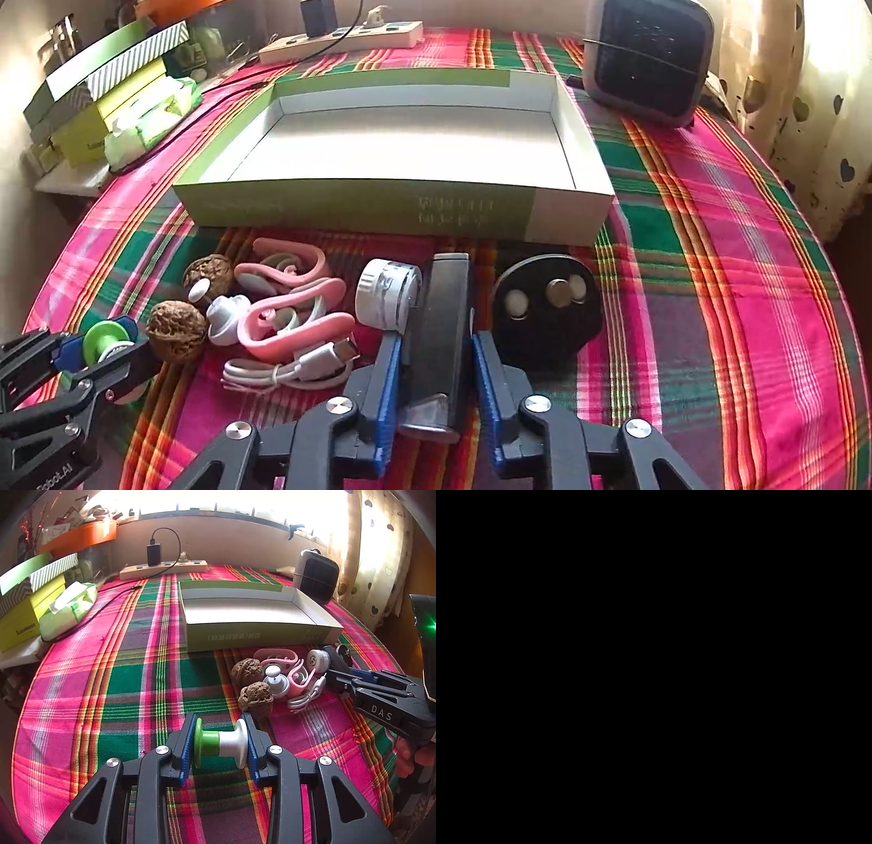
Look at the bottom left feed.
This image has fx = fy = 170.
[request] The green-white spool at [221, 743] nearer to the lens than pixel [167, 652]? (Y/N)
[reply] Y.
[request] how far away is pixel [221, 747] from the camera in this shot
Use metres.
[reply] It's 0.094 m away.
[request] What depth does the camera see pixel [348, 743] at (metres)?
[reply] I'd say 0.118 m.
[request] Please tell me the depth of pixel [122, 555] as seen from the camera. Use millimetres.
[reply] Roughly 419 mm from the viewpoint.
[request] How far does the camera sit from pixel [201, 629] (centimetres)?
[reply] Depth: 15.7 cm.
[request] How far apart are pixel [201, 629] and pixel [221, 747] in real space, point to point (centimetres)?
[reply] roughly 10.9 cm
